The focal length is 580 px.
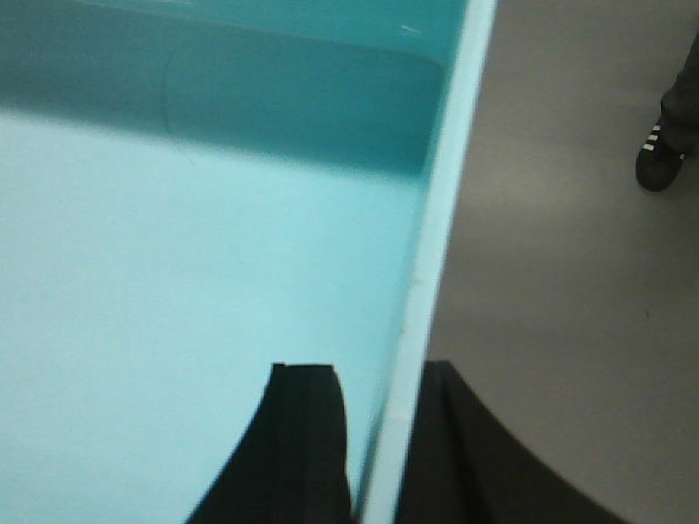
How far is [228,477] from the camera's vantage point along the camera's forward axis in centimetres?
8.1

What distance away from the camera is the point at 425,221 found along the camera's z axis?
123mm

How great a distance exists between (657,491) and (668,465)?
0.16 m

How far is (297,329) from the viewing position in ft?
0.65

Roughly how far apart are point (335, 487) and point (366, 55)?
0.16m

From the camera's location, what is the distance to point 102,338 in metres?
0.21

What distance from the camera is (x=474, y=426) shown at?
0.09 metres

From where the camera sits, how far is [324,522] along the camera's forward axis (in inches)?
2.97

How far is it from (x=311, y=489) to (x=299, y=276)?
0.13 meters

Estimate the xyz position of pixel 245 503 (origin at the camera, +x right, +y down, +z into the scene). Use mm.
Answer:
(-13, 31, 76)

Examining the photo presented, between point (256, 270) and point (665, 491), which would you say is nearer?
point (256, 270)

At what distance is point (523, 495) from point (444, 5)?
6.89 inches

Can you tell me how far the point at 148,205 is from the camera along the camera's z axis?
0.20 meters

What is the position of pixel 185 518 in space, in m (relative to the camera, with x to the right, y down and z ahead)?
(-0.058, 0.091, 0.212)

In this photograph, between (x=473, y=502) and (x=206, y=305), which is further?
(x=206, y=305)

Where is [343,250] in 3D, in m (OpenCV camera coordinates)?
(-0.002, -0.004, 0.206)

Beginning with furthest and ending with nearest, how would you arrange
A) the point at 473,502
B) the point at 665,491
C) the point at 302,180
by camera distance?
the point at 665,491
the point at 302,180
the point at 473,502

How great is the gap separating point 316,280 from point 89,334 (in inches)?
3.22

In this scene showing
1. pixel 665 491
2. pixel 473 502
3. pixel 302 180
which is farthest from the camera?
pixel 665 491

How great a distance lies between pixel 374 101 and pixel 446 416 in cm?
13.5

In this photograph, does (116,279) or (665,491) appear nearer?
(116,279)

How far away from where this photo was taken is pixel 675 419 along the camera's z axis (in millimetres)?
1046

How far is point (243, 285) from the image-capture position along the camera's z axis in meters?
0.20
